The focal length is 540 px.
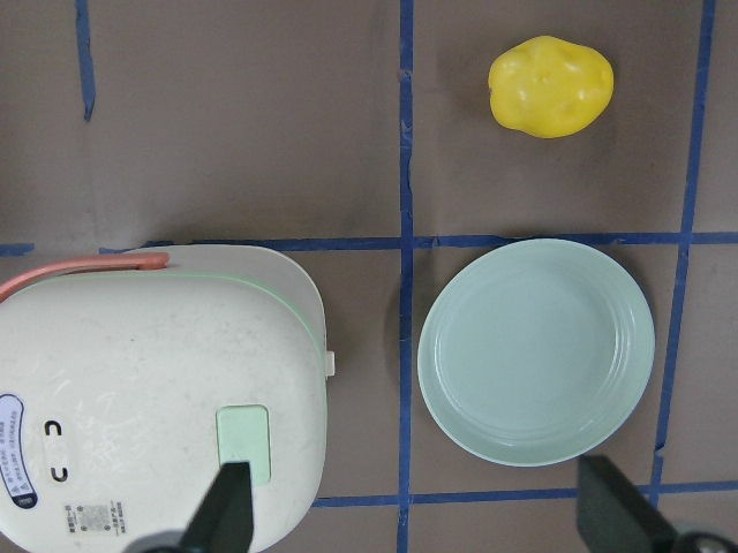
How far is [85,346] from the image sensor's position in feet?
0.857

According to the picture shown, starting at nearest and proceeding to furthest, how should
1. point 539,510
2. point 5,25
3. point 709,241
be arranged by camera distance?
point 5,25 < point 709,241 < point 539,510

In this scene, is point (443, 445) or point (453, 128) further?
point (443, 445)

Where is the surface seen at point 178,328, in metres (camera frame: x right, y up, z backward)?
(-0.095, -0.026, -0.263)

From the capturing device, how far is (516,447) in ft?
1.556

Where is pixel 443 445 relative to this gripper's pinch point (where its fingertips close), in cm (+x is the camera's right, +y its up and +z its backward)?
(5.3, -9.5, -32.5)

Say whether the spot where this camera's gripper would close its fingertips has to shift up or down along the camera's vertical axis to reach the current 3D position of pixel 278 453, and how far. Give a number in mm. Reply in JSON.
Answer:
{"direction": "down", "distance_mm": 34}

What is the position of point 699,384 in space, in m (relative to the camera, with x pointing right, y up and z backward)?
(0.297, -0.098, -0.485)

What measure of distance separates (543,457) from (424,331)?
16.3 cm

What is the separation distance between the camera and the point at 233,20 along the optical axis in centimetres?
40.2

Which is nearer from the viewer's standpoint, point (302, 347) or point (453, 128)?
point (302, 347)

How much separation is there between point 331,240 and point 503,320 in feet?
0.526

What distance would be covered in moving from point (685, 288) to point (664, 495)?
0.203 metres

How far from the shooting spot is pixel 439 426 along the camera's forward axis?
0.482 metres

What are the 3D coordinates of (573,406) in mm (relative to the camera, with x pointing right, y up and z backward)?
(179, -115, -475)

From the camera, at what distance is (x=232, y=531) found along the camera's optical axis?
4.97 inches

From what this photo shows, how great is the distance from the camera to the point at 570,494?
1.647ft

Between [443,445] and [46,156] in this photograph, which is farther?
[443,445]

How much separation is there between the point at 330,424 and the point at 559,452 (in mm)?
205

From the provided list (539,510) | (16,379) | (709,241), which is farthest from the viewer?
(539,510)

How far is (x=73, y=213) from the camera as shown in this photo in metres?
0.426

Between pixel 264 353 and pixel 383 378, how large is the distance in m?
0.217

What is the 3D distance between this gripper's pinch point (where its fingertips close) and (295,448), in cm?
13.6

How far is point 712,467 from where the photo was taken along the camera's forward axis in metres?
0.504

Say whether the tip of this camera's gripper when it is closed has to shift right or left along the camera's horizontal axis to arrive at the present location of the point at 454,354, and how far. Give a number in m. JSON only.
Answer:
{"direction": "right", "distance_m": 0.059}

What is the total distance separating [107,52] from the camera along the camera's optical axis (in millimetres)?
403

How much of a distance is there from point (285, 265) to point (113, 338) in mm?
140
